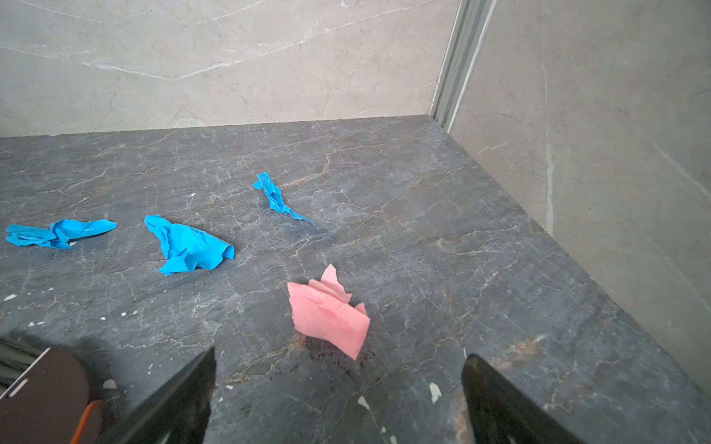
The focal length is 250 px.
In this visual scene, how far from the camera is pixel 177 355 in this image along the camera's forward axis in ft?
0.557

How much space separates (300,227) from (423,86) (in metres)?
0.357

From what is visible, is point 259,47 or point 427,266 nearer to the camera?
point 427,266

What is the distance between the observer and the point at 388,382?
16.4 centimetres

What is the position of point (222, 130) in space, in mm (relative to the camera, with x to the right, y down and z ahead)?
(-180, -133, 382)

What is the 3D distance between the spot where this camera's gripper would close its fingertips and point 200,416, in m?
0.048

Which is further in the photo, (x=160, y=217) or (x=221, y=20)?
(x=221, y=20)

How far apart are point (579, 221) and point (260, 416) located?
0.365 m

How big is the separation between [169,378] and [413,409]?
0.515ft

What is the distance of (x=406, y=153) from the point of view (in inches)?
14.13

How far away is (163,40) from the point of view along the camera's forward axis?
1.094ft

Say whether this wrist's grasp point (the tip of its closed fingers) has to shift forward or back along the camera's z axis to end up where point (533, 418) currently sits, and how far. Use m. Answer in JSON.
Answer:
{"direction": "back", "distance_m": 0.032}

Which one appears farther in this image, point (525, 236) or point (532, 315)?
point (525, 236)

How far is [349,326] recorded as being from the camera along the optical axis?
164 mm

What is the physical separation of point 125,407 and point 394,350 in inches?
6.76

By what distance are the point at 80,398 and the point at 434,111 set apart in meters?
0.549

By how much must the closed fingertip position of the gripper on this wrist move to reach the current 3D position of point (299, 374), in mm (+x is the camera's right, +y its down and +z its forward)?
(-25, 44, 71)

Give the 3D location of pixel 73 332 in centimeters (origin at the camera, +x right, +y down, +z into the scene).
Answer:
(-19.0, 7.4, 17.7)

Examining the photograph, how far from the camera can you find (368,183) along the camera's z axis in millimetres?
307

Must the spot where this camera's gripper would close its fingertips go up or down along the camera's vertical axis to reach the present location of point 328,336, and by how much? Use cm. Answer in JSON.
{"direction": "down", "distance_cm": 1.9}

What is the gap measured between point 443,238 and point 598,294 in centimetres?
13.1

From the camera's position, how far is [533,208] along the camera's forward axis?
335 millimetres

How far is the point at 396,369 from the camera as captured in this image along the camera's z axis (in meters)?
0.170

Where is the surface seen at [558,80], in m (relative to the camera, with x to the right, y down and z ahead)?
(0.257, -0.156, 0.292)

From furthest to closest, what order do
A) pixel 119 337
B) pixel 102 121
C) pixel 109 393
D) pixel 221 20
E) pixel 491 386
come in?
pixel 102 121, pixel 221 20, pixel 119 337, pixel 109 393, pixel 491 386

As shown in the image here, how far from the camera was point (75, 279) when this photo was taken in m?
0.205

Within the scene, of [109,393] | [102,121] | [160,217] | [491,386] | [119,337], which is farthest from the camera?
[102,121]
